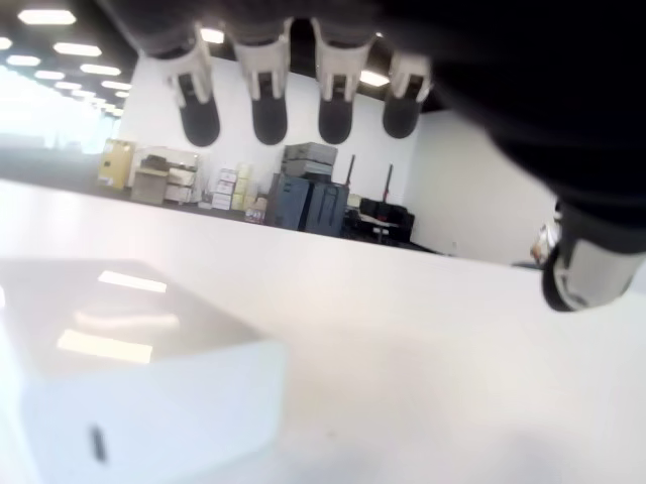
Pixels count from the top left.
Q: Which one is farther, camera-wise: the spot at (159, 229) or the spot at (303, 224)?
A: the spot at (303, 224)
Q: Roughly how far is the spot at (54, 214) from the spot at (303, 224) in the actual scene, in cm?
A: 466.6 cm
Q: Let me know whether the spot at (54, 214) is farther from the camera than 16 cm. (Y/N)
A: Y
